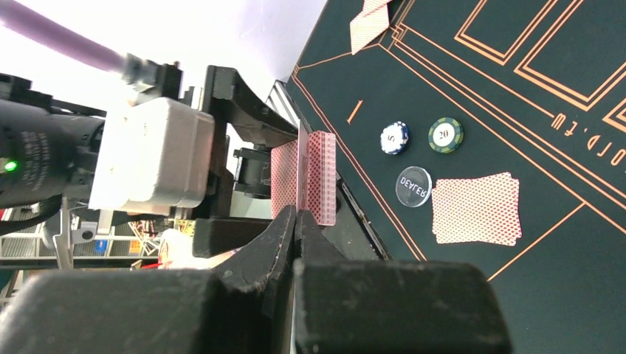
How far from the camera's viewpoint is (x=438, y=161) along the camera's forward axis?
0.369m

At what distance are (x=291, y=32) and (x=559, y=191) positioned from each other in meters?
0.597

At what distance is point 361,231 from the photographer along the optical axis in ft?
1.505

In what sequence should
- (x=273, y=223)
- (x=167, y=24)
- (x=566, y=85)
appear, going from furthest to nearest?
(x=167, y=24), (x=566, y=85), (x=273, y=223)

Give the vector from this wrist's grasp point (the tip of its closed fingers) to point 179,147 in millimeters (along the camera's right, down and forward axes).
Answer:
(-45, -29, -27)

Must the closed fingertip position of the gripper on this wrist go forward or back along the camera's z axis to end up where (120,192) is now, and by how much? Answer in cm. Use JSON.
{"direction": "back", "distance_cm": 2.6}

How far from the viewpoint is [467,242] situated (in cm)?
32.6

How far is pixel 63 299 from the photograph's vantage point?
0.105 feet

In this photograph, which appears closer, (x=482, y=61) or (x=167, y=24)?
(x=482, y=61)

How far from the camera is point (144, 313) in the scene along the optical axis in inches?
1.22

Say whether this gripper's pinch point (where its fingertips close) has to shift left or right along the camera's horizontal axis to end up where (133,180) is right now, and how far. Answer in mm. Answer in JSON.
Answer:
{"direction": "left", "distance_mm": 61}

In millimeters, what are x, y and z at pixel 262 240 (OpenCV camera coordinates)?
(-15, 21, 100)

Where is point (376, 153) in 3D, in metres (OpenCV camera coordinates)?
(0.096, -0.031, 0.454)

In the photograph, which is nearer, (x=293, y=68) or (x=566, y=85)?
(x=566, y=85)

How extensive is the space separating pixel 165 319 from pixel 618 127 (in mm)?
334

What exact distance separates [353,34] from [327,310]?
570 mm

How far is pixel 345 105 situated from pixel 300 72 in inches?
7.54

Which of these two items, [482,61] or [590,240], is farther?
[482,61]

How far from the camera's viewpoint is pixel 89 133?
0.649 ft

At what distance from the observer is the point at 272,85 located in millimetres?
779

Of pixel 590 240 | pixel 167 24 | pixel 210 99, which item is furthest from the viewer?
pixel 167 24

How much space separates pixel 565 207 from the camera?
0.262 m

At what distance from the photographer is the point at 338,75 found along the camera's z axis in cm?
55.8

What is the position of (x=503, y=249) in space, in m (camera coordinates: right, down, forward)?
(0.183, 0.070, 0.297)

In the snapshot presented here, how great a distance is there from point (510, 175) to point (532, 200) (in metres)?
0.030

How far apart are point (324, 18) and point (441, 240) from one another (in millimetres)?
487

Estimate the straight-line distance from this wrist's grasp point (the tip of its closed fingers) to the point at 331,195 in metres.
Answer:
0.064
